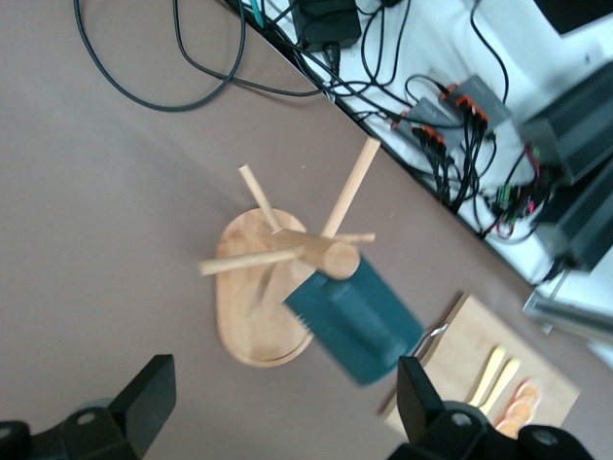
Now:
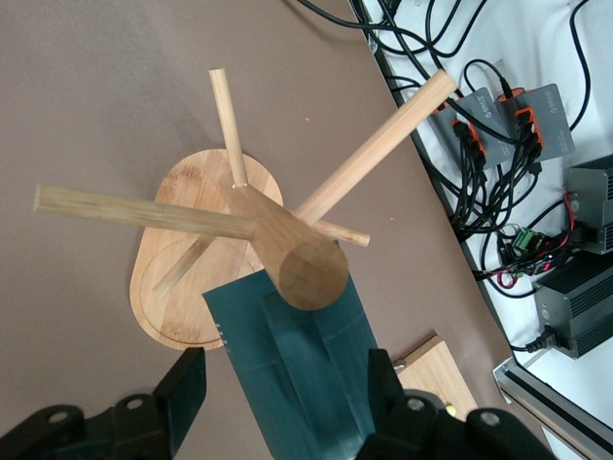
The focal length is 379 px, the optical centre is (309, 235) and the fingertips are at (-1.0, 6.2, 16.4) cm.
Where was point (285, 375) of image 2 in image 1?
[348, 327]
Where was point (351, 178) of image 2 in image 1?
[349, 196]
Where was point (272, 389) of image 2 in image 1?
[343, 339]
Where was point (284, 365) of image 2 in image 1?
[346, 320]
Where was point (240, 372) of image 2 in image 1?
[322, 338]
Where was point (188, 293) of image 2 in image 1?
[262, 321]
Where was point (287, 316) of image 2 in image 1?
[338, 290]
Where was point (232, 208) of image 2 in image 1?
[279, 246]
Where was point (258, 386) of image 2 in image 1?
[336, 341]
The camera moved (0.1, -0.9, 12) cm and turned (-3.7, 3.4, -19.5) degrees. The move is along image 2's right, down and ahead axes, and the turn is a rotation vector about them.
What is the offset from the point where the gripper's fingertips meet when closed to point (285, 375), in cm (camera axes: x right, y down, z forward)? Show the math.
In image 1: (348, 327)
Lens distortion: small
Corrected for the turn = (348, 327) rotated by (3.7, -3.4, 19.5) degrees = (297, 306)
Disparity in y = 306 − 375 = -69 px
Pixels from centre = 306 − 235 = 71 px
Depth = (focal length × move down − pixels from centre × move ahead) ÷ disparity = (379 × (-0.9) − 71 × 12) ÷ (-69) = (-341.1 − 852) ÷ (-69) = -1193.1 ÷ (-69) = 17.3 cm
Right of the camera = (x − centre x) × depth ÷ focal length = (285 − 309) × 17.3 ÷ 379 = -1.1 cm
Down from the camera = (y − centre y) × depth ÷ focal length = (375 − 235) × 17.3 ÷ 379 = 6.4 cm
Offset = (right, down, depth) − fingertips = (-1.1, 6.4, 17.3) − (-1.0, 6.2, 16.4) = (-0.1, 0.2, 0.9) cm
If I closed now, would that point be between the fingertips? maybe
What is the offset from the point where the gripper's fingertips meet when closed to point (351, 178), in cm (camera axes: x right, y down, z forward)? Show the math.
In image 1: (349, 196)
Lens distortion: small, but the point shifts too little to triangulate reliably
Depth by eye ≈ 14.9 cm
Right of the camera = (x − centre x) × depth ÷ focal length = (351 − 309) × 14.9 ÷ 379 = 1.7 cm
Down from the camera = (y − centre y) × depth ÷ focal length = (178 − 235) × 14.9 ÷ 379 = -2.2 cm
Offset = (right, down, depth) − fingertips = (1.7, -2.2, 14.9) − (-1.0, 6.2, 16.4) = (2.7, -8.4, -1.5) cm
If I closed now, would that point be between the fingertips? no
